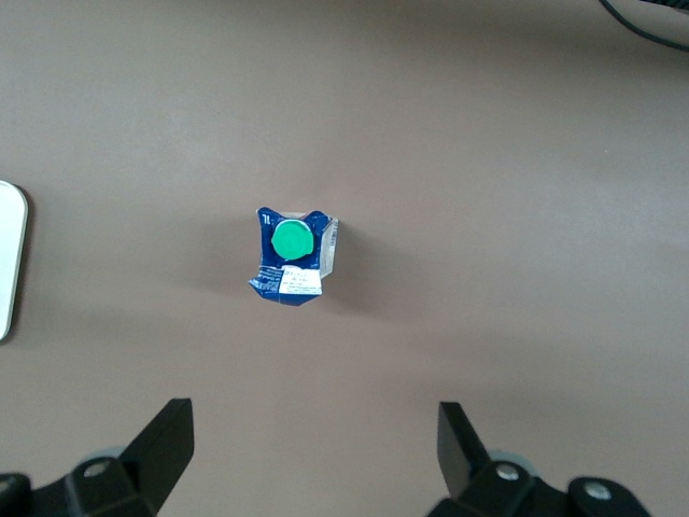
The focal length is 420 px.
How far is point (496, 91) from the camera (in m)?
0.52
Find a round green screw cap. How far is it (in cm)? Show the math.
Pixel: (293, 237)
Opposite edges: (271, 240), (313, 240)
Size in the image = 313 - 271 = 42 px
Physical size ~ 3.5 cm
Depth = focal length * physical size / size in the image = 420 * 3.5 / 42 = 35.0 cm
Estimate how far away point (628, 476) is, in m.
0.56
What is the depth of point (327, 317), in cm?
54.9
